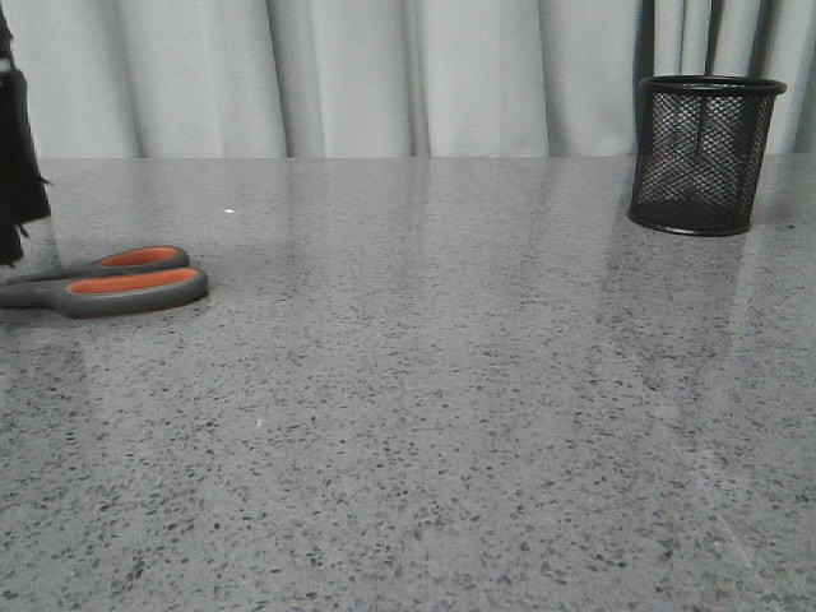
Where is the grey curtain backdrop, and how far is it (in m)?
(218, 78), 0.639 m
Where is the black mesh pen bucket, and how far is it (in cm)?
(703, 177), 41.0 cm
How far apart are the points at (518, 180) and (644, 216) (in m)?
0.241
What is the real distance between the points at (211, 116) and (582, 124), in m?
0.414
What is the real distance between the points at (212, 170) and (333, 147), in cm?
15.0
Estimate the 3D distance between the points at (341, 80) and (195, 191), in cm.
22.0
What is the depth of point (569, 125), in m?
0.708
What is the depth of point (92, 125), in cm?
65.7
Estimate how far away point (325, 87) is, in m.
0.653
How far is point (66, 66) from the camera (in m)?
0.635
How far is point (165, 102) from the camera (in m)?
0.695
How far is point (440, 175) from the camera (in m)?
0.687
